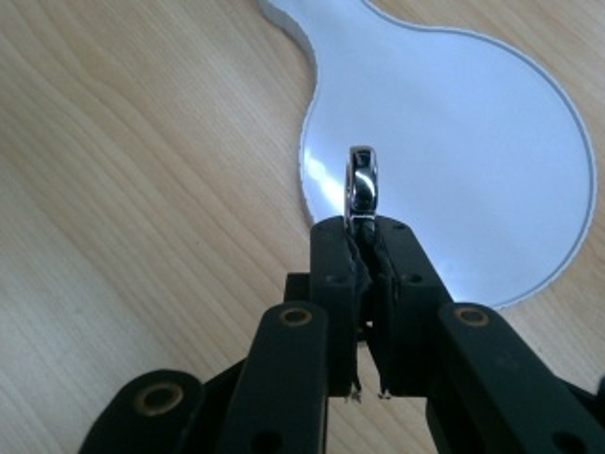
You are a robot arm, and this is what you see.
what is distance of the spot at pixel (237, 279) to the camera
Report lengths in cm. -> 22.6 cm
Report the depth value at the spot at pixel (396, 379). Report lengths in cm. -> 7.9 cm
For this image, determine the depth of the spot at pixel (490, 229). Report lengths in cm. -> 21.9 cm
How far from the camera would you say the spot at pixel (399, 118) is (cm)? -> 23.3 cm
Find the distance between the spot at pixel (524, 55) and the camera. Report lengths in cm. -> 23.9 cm
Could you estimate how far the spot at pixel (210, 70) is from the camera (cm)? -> 25.1 cm
